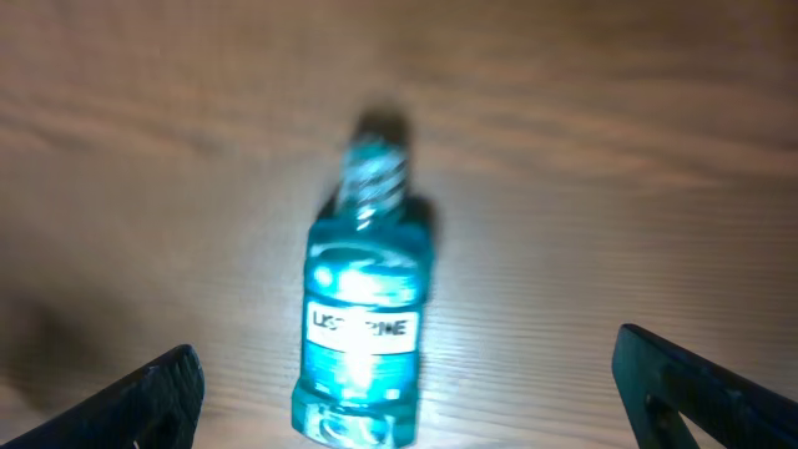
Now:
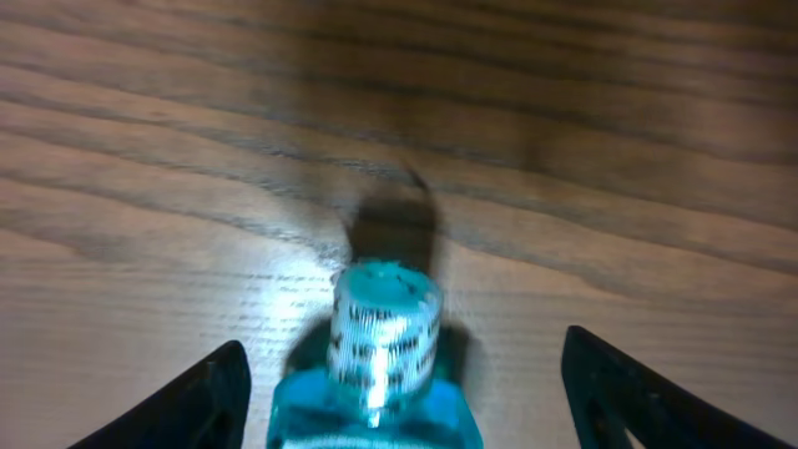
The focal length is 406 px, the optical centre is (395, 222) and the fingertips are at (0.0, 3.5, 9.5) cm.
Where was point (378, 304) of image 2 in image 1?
[364, 155]
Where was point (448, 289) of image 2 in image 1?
[418, 170]
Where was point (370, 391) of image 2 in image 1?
[359, 209]
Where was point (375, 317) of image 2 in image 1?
[361, 163]
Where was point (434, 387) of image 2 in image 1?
[406, 228]
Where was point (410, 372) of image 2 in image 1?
[382, 197]
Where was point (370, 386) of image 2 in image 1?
[358, 206]
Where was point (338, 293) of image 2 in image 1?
[344, 154]
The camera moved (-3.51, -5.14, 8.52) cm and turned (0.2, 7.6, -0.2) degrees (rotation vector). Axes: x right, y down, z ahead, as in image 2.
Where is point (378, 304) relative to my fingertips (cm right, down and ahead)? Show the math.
In image 1: (364, 155)
Lens distortion: small
Without the rotation = (364, 155) rotated by (-0.2, -7.6, 0.2) degrees = (309, 155)
Disparity in y = 155 - 304 = -149 px
Pixels from centre = 155 - 222 = -67 px
Depth = (focal length · move down - pixels from centre · move ahead) / disparity = (406 · (-5.14) - (-67) · 8.52) / (-149) = (-2086.84 - (-570.84)) / (-149) = -1516 / (-149) = 10.2 cm
Right of the camera = (x - centre x) · depth / focal length = (378 - 395) · 10.2 / 406 = -0.4 cm
Down from the camera = (y - centre y) · depth / focal length = (304 - 222) · 10.2 / 406 = 2.1 cm
Offset = (right, down, depth) - fingertips = (-0.4, 2.1, 10.2) - (0.0, 3.5, 9.5) = (-0.4, -1.4, 0.7) cm
Between the fingers? maybe
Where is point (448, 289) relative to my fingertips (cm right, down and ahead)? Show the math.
In image 1: (418, 170)
Lens distortion: small
Without the rotation = (418, 170) rotated by (-0.2, -7.6, 0.2) degrees = (364, 171)
Disparity in y = 171 - 289 = -118 px
Pixels from centre = 171 - 222 = -51 px
Depth = (focal length · move down - pixels from centre · move ahead) / disparity = (406 · (-5.14) - (-51) · 8.52) / (-118) = (-2086.84 - (-434.52)) / (-118) = -1652.32 / (-118) = 14.0 cm
Right of the camera = (x - centre x) · depth / focal length = (448 - 395) · 14.0 / 406 = 1.8 cm
Down from the camera = (y - centre y) · depth / focal length = (289 - 222) · 14.0 / 406 = 2.3 cm
Offset = (right, down, depth) - fingertips = (1.8, 2.3, 14.0) - (0.0, 3.5, 9.5) = (1.8, -1.2, 4.5) cm
Between the fingers? no
